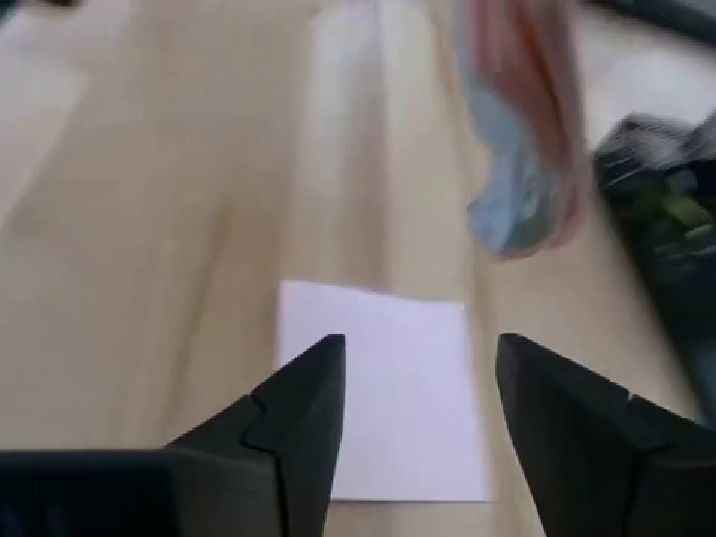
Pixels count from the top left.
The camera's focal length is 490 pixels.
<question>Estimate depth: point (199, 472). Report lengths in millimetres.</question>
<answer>40 millimetres</answer>
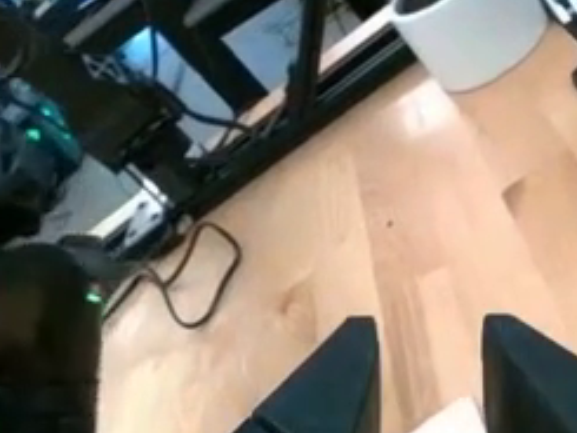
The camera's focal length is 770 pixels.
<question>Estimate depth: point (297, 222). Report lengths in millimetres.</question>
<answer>598 millimetres</answer>
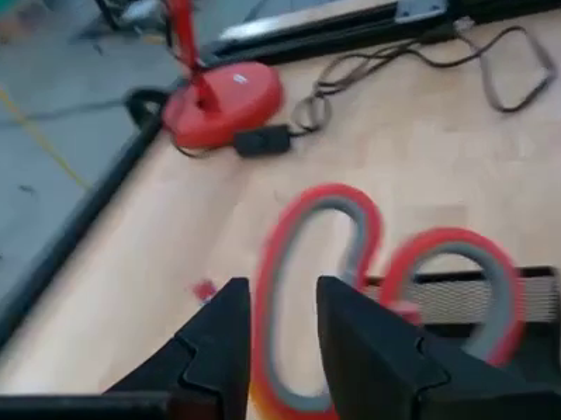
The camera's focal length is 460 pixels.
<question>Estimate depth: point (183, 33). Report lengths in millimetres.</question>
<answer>434 millimetres</answer>
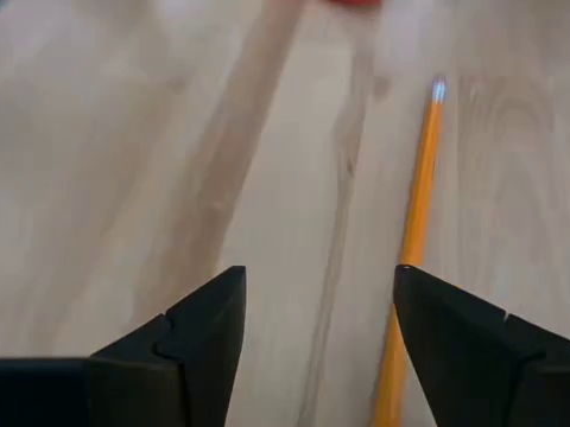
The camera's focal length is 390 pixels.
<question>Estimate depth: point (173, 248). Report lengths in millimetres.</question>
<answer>153 millimetres</answer>
